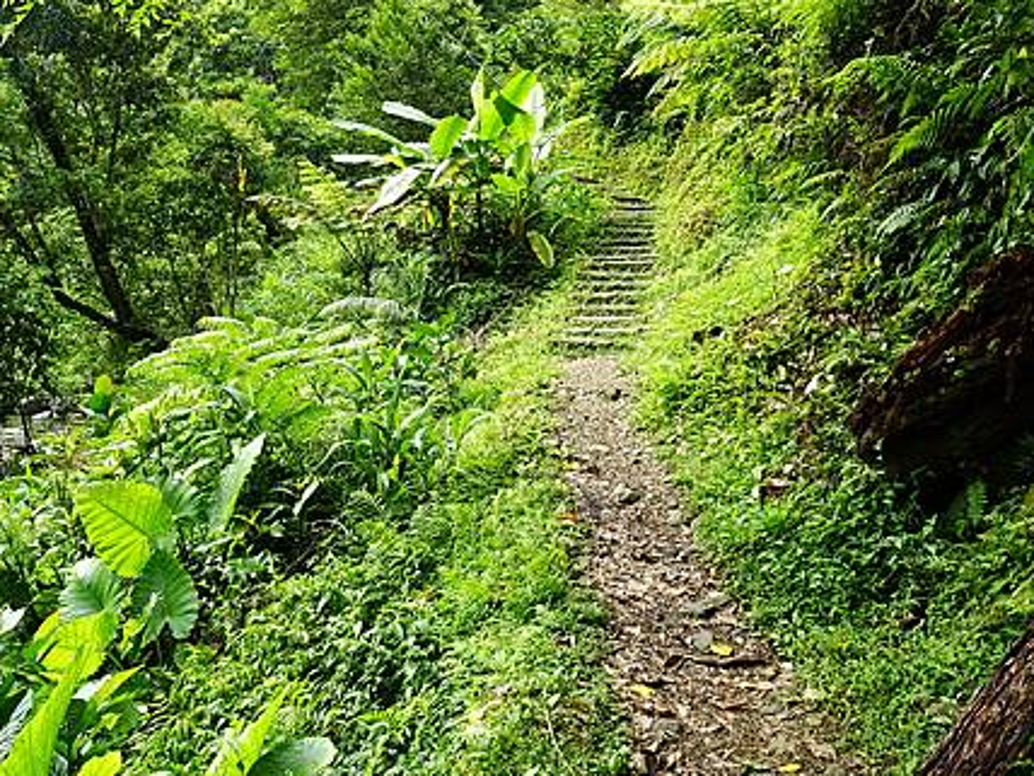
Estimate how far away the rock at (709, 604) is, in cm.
345.9
